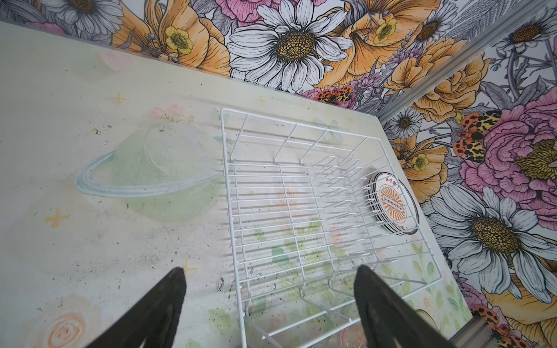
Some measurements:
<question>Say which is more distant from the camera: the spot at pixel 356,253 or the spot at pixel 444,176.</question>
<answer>the spot at pixel 444,176</answer>
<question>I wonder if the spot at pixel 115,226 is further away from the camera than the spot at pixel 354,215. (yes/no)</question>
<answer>no</answer>
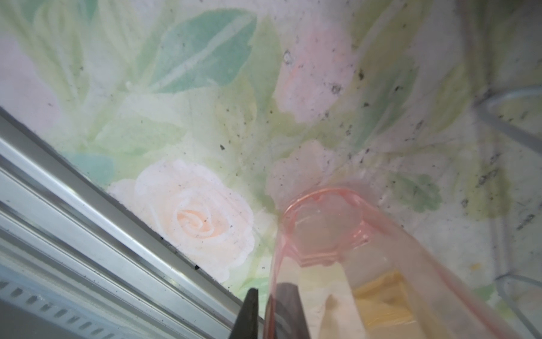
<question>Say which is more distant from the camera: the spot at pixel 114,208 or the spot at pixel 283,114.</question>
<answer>the spot at pixel 114,208</answer>
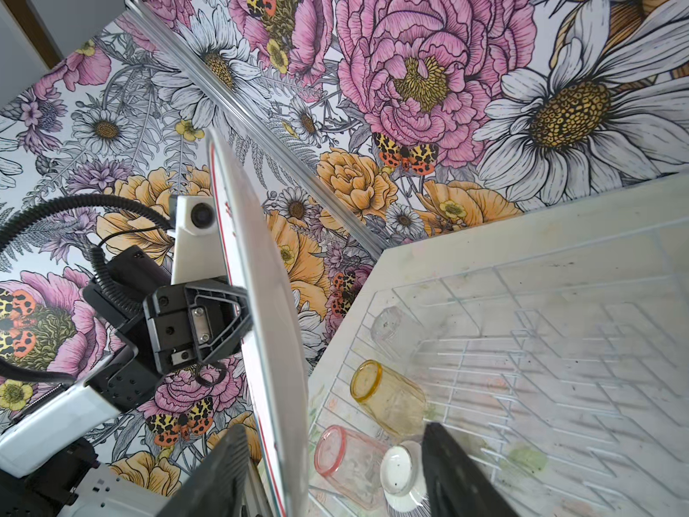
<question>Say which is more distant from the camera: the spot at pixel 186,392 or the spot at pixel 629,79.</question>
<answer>the spot at pixel 186,392</answer>
